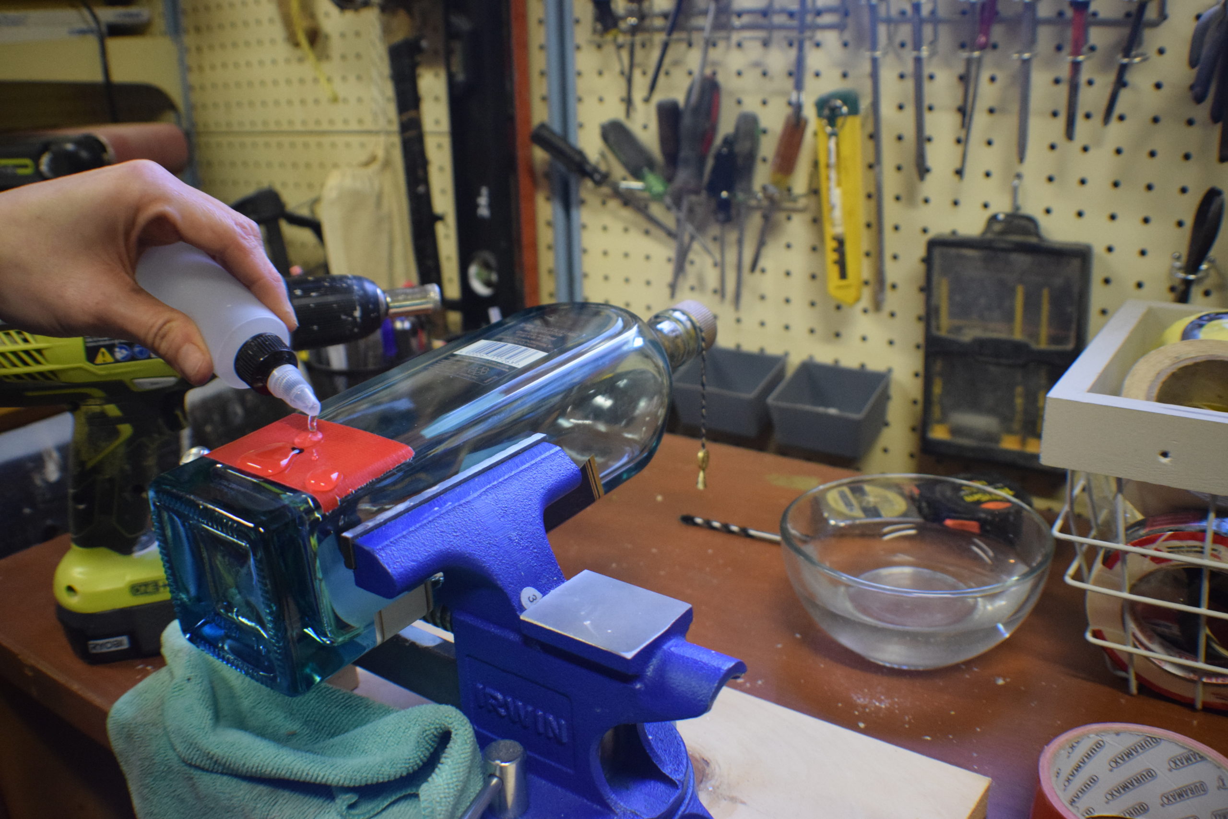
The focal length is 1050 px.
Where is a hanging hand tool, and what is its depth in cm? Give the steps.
Pixel: (693, 162)
Edge pixels: (673, 292), (705, 76)
Span in pixels = √((705 - 673)² + (292 - 76)²) = 218 px
Physical span ≈ 16.3 cm
Distance = focal length · physical span / span in pixels = 1050 · 16.3 / 218 = 78.5 cm
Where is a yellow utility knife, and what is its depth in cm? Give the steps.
Pixel: (841, 192)
Edge pixels: (836, 91), (846, 302)
Span in pixels = √((846 - 836)² + (302 - 91)²) = 211 px
Physical span ≈ 14.8 cm
Distance = focal length · physical span / span in pixels = 1050 · 14.8 / 211 = 73.6 cm
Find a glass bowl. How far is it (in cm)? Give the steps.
Pixel: (915, 566)
Edge pixels: (783, 551), (1045, 576)
Span in pixels = √((1045 - 783)² + (576 - 551)²) = 263 px
Physical span ≈ 14.6 cm
Distance = focal length · physical span / span in pixels = 1050 · 14.6 / 263 = 58.3 cm
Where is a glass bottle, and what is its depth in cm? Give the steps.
Pixel: (450, 425)
Edge pixels: (180, 611), (695, 302)
Span in pixels = √((695 - 180)² + (611 - 302)²) = 601 px
Physical span ≈ 25.9 cm
Distance = focal length · physical span / span in pixels = 1050 · 25.9 / 601 = 45.2 cm
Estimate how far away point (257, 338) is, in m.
0.428
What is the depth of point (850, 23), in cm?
72.8
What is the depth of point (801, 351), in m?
0.837
